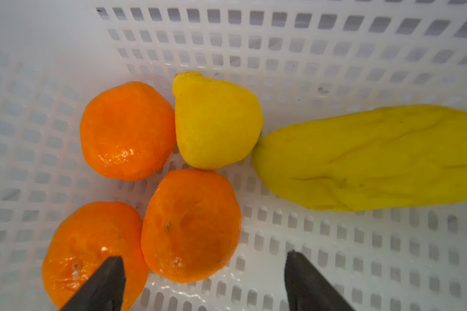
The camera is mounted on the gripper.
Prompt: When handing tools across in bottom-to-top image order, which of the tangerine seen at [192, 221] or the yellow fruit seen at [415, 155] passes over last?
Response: the yellow fruit

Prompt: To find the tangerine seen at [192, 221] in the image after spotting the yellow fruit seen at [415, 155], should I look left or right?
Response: left

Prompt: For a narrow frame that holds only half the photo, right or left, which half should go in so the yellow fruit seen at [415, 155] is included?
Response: right

